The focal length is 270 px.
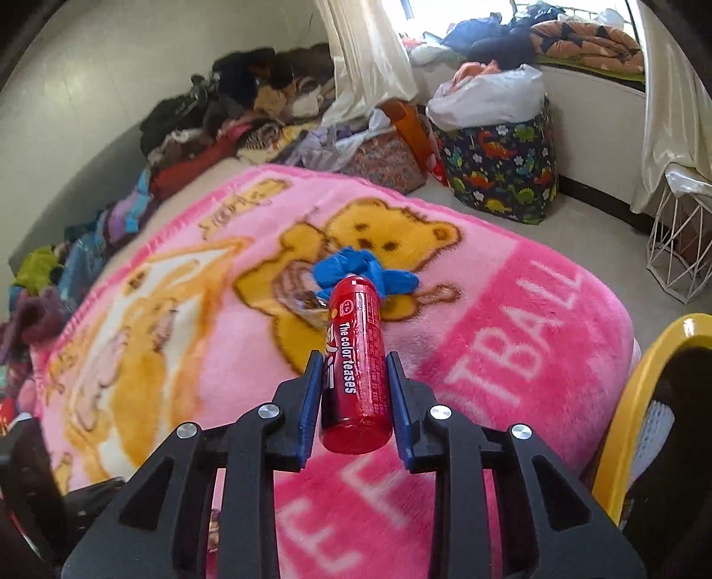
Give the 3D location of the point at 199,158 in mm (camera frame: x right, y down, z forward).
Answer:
(-865, -743, 1210)

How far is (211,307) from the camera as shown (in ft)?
0.884

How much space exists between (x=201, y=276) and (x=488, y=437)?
0.380 metres

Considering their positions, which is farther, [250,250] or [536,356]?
[250,250]

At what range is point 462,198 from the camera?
1105 mm

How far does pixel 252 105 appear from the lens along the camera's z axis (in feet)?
3.959

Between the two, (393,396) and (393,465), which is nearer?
(393,396)

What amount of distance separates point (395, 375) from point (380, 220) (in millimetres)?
218

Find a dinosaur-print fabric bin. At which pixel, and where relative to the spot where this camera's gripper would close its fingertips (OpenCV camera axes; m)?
[503,169], offset (0.543, -0.482, 0.687)

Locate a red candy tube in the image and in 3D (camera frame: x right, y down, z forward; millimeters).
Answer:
(354, 321), at (0, 14, 127)

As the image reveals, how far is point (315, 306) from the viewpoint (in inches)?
9.55

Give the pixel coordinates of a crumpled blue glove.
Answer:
(356, 267)

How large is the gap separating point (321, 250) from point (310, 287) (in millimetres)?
43

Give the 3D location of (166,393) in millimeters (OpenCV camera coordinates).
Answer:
(-175, 94, 197)

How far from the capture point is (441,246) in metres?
0.241

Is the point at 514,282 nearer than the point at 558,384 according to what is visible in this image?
No

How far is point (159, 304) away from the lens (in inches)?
12.99

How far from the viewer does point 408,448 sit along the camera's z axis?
0.223 ft

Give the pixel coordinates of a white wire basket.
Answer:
[681, 250]

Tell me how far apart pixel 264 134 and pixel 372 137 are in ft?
2.115

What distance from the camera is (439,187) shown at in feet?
4.276
